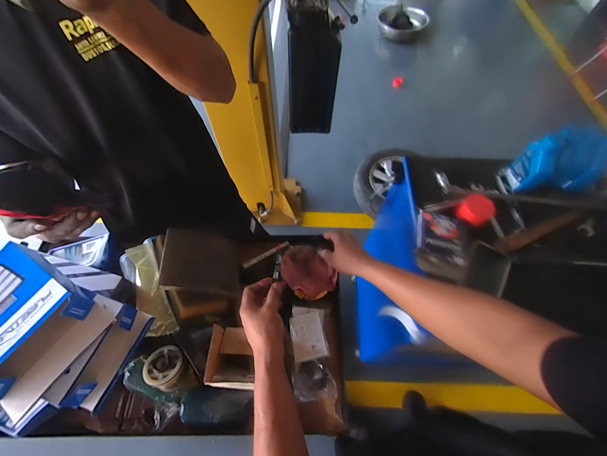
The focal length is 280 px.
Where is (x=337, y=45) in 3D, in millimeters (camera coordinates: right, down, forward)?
(116, -627, 956)

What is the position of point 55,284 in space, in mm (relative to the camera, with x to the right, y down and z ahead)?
(-420, 96, 471)

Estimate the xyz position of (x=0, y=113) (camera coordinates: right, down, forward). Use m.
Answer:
(-0.498, -0.188, 0.457)

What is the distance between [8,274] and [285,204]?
1281 millimetres

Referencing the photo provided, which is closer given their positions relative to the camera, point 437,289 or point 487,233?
point 437,289

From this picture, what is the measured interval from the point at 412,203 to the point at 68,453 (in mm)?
1742

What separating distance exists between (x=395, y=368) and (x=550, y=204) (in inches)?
36.70

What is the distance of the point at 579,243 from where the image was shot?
23.41 inches

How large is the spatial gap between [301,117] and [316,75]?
0.185 m

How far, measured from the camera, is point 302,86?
3.675 ft

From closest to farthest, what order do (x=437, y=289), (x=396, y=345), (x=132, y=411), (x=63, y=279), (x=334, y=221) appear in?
(x=437, y=289), (x=63, y=279), (x=132, y=411), (x=396, y=345), (x=334, y=221)

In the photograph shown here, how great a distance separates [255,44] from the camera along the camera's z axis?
913 millimetres

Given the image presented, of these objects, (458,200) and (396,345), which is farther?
(396,345)

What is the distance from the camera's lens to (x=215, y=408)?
57.2 cm

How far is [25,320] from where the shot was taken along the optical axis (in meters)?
0.445

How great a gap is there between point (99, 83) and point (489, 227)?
0.819 meters

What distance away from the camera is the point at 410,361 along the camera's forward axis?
1.210 m

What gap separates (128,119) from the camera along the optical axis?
535 mm

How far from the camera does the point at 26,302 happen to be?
45.9cm

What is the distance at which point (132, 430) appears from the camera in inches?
22.25

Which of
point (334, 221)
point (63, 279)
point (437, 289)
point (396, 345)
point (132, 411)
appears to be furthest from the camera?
point (334, 221)

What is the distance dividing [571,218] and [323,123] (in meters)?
0.871

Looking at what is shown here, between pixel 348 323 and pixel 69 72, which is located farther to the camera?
pixel 348 323
